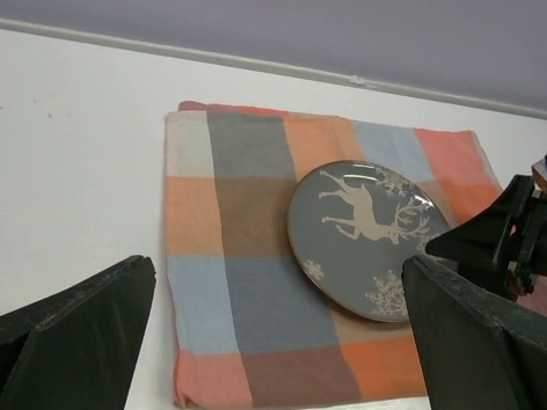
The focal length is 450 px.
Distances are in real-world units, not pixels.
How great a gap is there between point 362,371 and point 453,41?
0.520m

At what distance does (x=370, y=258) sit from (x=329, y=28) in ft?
1.138

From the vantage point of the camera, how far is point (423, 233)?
21.43 inches

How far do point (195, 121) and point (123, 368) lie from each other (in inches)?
18.22

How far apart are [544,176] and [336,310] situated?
0.815 ft

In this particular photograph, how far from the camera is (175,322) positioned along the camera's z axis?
16.10 inches

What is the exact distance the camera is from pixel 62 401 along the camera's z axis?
9.4cm

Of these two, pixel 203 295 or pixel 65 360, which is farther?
pixel 203 295

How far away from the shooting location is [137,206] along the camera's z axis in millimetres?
473

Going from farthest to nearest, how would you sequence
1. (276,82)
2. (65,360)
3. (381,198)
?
(276,82) > (381,198) > (65,360)

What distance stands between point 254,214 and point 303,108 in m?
0.208

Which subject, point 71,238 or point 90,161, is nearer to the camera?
point 71,238

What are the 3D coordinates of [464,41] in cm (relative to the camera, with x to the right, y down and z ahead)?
(29.4, -25.3, 68.4)

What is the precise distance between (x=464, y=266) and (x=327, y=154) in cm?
22.9

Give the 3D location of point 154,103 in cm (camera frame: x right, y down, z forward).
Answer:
(-14.6, -12.5, 56.7)

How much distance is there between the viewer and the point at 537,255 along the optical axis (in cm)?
40.7

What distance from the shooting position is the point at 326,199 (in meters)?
0.534

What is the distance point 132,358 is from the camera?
13.3 cm

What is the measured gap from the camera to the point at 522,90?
30.71 inches

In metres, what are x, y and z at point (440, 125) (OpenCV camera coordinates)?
(0.262, -0.124, 0.697)

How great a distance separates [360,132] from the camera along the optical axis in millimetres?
632

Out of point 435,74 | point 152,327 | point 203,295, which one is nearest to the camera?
point 152,327

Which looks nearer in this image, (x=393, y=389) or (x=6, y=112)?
(x=393, y=389)
